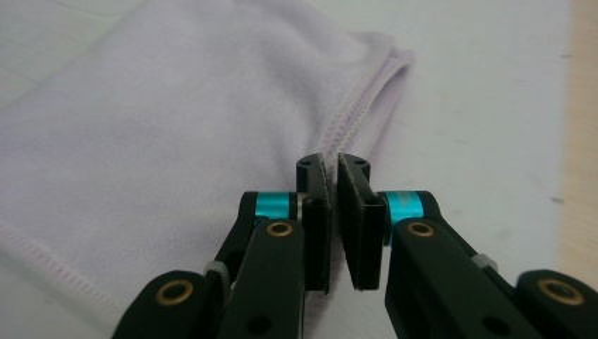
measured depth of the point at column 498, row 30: 234 mm
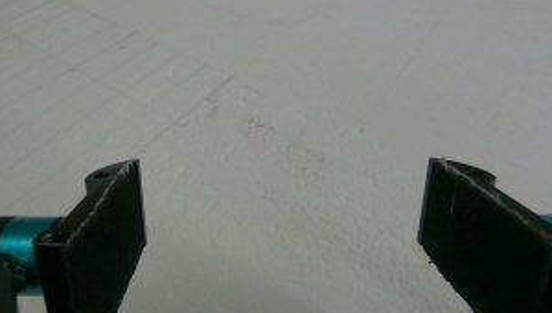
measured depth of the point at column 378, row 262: 153 mm
